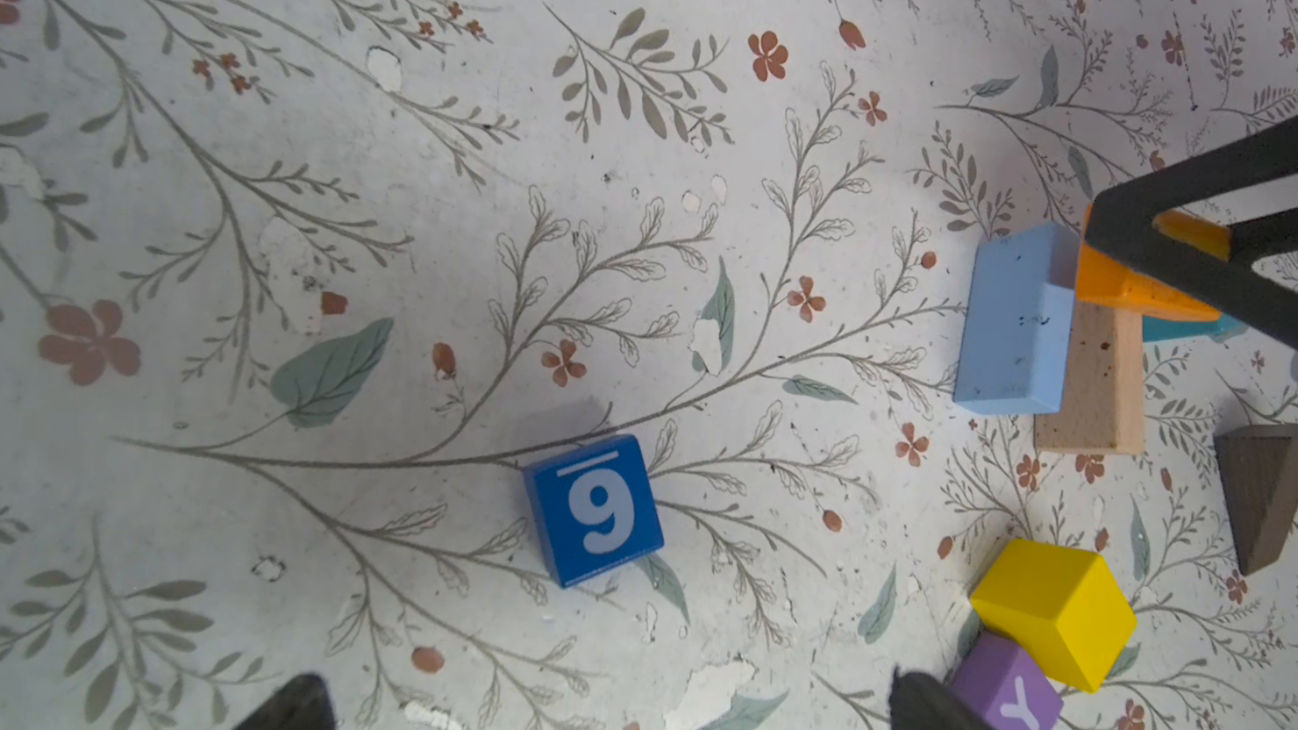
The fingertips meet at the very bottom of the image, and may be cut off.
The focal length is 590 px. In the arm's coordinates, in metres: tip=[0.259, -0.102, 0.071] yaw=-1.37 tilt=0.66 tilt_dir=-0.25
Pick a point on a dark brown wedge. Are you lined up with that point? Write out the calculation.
Dark brown wedge: at (1265, 489)
Spot straight below the gripper: (531, 603)
Gap right in the image ≈ 0.317 m
Gap up in the image ≈ 0.021 m
Image right, in the arm's axes = (cos(yaw), sin(yaw)) = (cos(-1.37), sin(-1.37)) = (0.199, -0.980)
Image up, in the arm's axes = (-sin(yaw), cos(yaw)) = (0.980, 0.199)
Move = gap right × image right + gap up × image up = 0.317 × (0.199, -0.980) + 0.021 × (0.980, 0.199) = (0.084, -0.306) m
New position = tip + move = (0.259, -0.102) + (0.084, -0.306) = (0.343, -0.408) m
Length of the move = √(0.084² + (-0.306)²) = 0.317 m
Lined up (within 0.02 m)? 0.317 ≥ 0.02, so no
